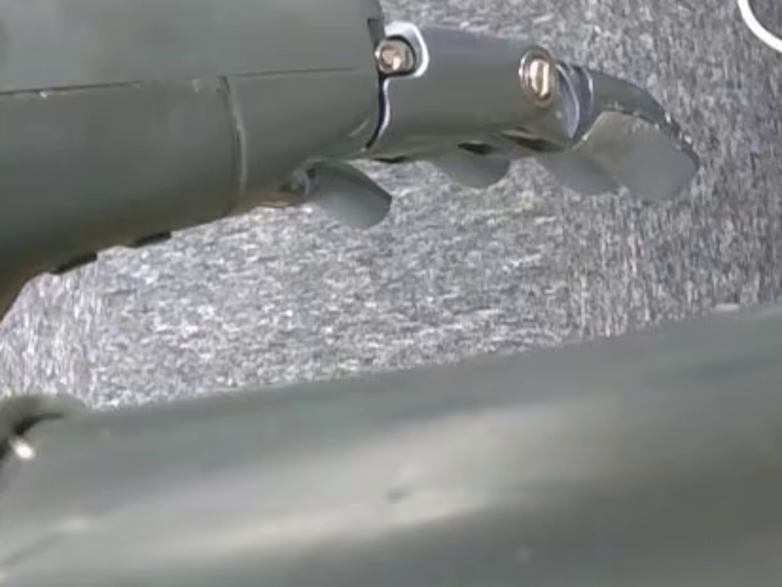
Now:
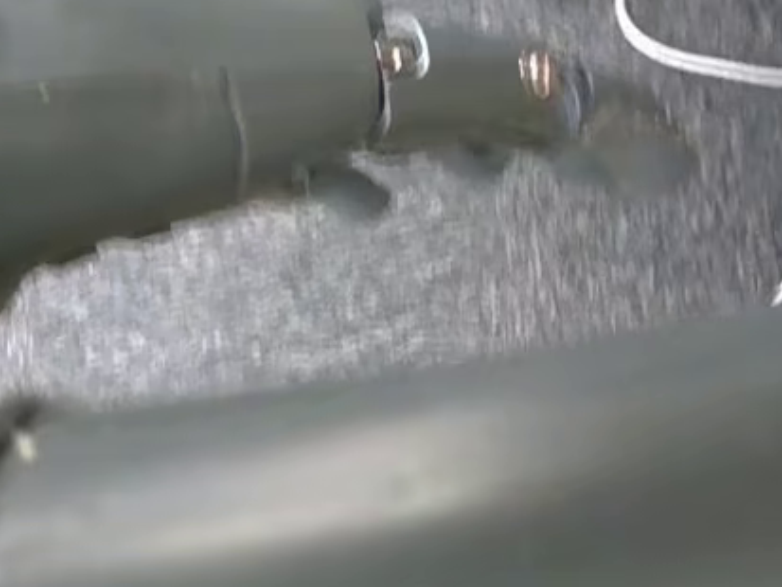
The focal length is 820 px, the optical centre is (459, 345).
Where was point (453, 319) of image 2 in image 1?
[539, 317]
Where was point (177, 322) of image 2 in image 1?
[250, 298]
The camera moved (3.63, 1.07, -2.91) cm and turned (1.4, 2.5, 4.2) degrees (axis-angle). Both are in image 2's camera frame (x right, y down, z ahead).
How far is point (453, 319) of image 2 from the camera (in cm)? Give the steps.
Same point in image 1: (539, 317)
Lens distortion: small
With the camera's turn undone = (539, 317) rotated by (-1.4, -2.5, -4.2) degrees = (501, 333)
Shift in x = 501 - 453 = 48 px
Pixels from centre = 501 - 459 = 42 px
Depth = (focal length * move right - pixels from centre * move ahead) / shift = (820 * 3.63 - 42 * (-2.91)) / 48 = (2976.6 - (-122.22)) / 48 = 3098.82 / 48 = 64.6 cm
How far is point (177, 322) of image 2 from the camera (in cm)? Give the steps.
Same point in image 1: (250, 298)
Lens distortion: small
With the camera's turn undone = (250, 298) rotated by (-1.4, -2.5, -4.2) degrees = (209, 335)
Shift in x = 209 - 177 = 32 px
Pixels from centre = 209 - 459 = -250 px
Depth = (focal length * move right - pixels from centre * move ahead) / shift = (820 * 3.63 - (-250) * (-2.91)) / 32 = (2976.6 - 727.5) / 32 = 2249.1 / 32 = 70.3 cm
